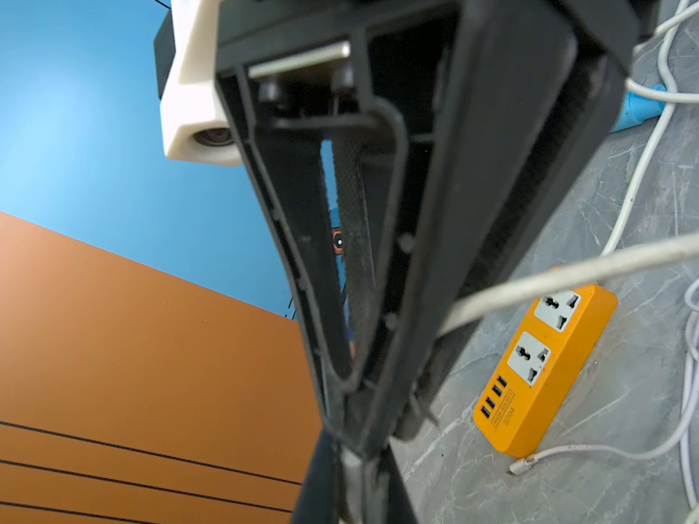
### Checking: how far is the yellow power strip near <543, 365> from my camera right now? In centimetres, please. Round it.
Close to 34 centimetres.

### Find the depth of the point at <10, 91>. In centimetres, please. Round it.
Close to 46 centimetres.

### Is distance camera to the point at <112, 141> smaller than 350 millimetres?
No

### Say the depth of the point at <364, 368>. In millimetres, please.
Roughly 72 millimetres from the viewpoint.

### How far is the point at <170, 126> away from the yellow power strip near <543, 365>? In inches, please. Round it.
Just about 13 inches.

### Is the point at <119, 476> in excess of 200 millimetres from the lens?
Yes

